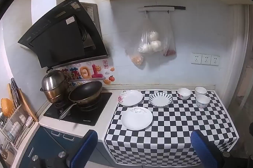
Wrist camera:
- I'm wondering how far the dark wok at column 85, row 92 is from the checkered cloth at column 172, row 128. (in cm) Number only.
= 79.5
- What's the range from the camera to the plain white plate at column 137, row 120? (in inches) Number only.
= 28.6
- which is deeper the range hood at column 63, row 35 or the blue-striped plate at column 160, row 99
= blue-striped plate
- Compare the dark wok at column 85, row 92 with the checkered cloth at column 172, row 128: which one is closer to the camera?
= checkered cloth
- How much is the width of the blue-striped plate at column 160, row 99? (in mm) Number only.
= 188
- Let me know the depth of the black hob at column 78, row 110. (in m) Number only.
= 0.830
